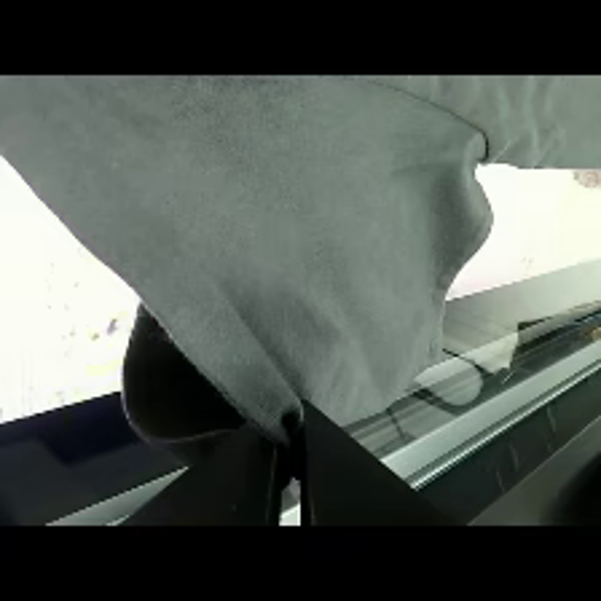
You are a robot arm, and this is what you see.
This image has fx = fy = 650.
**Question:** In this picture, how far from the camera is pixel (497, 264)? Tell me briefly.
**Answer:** Pixel (497, 264) is at a depth of 37.4 centimetres.

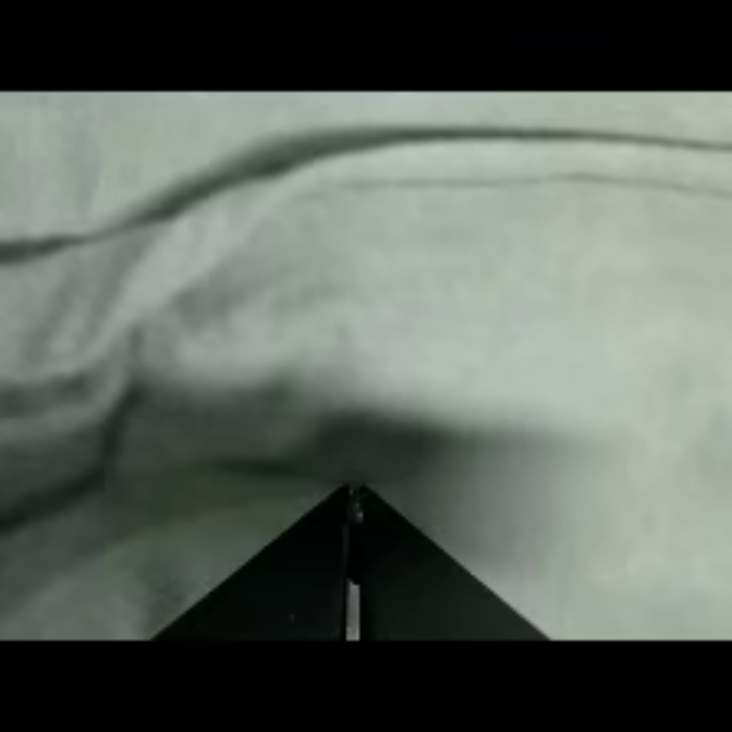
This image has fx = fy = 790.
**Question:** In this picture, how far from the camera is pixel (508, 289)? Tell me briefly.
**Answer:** Pixel (508, 289) is at a depth of 17.7 centimetres.

